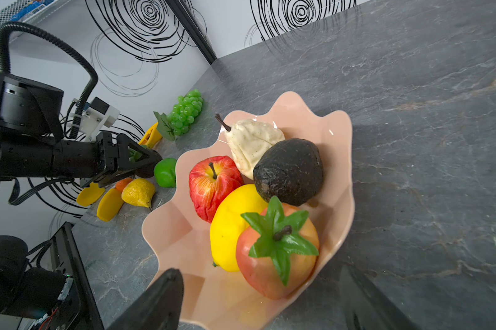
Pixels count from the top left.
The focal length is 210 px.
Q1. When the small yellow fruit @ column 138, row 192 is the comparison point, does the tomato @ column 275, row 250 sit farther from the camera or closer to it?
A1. closer

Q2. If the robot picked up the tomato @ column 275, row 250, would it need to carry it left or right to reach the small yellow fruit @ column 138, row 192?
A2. left

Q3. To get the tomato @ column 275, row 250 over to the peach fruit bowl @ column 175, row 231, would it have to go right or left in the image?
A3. left

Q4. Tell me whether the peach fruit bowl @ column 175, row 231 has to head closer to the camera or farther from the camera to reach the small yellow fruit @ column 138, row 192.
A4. farther

